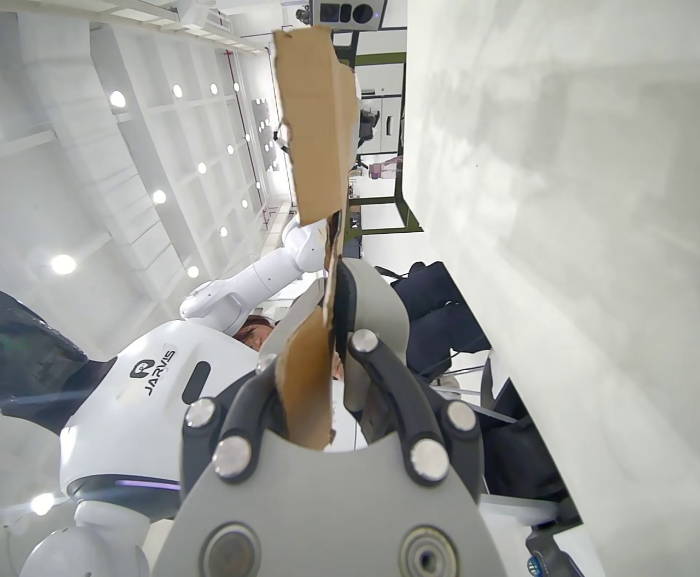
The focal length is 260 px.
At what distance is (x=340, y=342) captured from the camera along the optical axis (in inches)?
4.39

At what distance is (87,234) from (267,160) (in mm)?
4693

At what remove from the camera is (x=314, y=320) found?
97 millimetres

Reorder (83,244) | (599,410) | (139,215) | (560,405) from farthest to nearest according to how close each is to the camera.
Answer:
1. (139,215)
2. (83,244)
3. (560,405)
4. (599,410)

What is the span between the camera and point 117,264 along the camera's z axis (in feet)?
13.637

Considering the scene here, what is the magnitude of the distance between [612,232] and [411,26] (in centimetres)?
53.5

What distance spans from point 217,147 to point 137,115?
2.119 metres

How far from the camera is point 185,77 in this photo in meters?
5.197

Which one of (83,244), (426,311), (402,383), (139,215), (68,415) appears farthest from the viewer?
(139,215)

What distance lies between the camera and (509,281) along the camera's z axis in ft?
0.827

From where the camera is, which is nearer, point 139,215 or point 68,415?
point 68,415

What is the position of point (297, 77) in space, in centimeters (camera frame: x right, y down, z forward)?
(-1.2, -5.7, 7.1)

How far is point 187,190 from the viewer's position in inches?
211.21

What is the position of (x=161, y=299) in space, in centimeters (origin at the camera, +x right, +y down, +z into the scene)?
(-320.8, 37.0, 456.5)

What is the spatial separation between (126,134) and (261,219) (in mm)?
3600

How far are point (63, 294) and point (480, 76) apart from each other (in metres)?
5.194

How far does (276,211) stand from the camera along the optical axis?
7484 millimetres

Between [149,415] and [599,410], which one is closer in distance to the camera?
[599,410]

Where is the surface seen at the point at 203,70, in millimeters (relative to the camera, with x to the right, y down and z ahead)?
(-3174, -4806, 5680)

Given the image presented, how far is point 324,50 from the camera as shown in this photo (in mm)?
71

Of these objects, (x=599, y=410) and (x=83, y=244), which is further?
(x=83, y=244)

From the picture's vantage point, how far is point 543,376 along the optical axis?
0.681 feet

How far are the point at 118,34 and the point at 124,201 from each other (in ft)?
8.711
